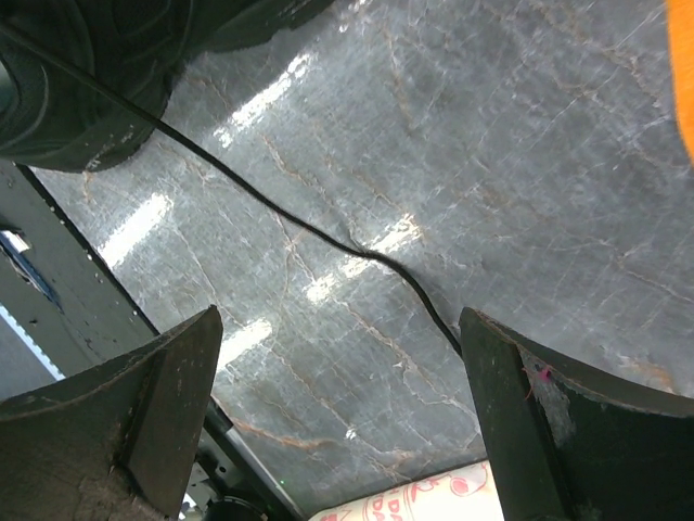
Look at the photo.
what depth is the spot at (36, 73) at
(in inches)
7 in, roughly.

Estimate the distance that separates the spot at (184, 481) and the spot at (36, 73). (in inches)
Just about 6 in.

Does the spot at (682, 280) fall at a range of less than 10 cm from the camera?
No

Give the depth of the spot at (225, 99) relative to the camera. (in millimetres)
It's 248 mm away.

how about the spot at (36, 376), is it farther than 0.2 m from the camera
Yes

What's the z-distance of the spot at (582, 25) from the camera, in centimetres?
The depth is 19 cm.

